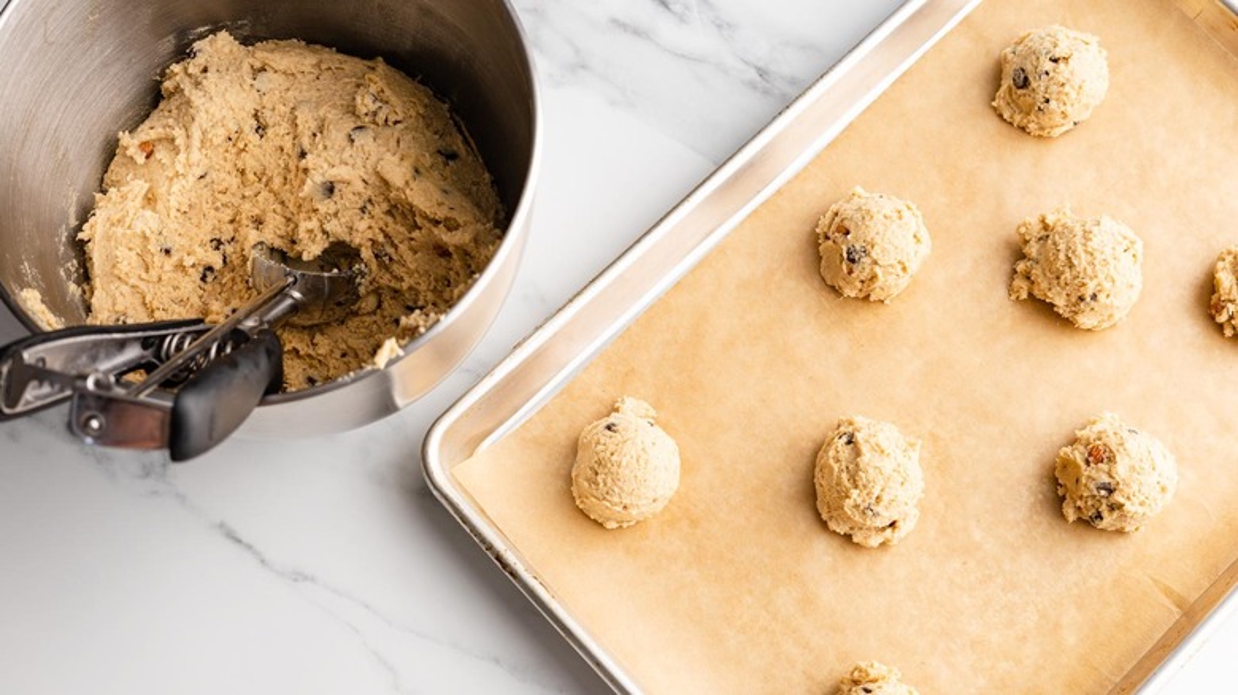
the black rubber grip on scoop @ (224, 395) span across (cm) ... 2.5
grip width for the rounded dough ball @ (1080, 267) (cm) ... 5.4
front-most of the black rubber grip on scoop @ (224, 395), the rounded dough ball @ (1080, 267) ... black rubber grip on scoop
